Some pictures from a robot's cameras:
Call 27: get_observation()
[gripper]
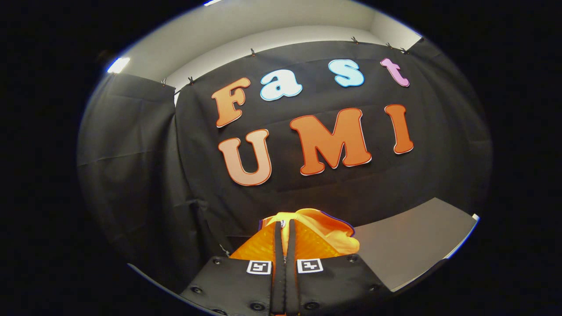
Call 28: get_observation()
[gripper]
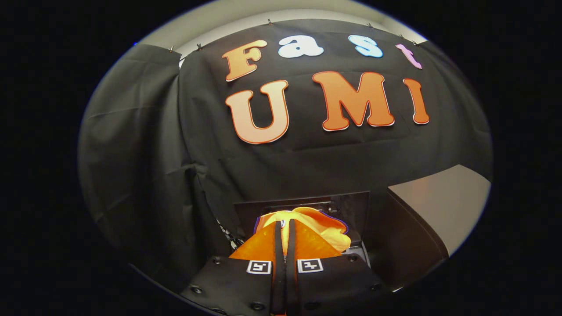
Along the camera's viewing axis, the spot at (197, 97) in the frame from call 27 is 33.9 in out.
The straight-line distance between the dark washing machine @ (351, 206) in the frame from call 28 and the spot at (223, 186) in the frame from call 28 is 28.2 in.
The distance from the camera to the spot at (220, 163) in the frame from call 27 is 33.2 in.
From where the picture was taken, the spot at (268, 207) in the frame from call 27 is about 31.9 in away.
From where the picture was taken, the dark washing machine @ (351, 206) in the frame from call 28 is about 13.6 in away.
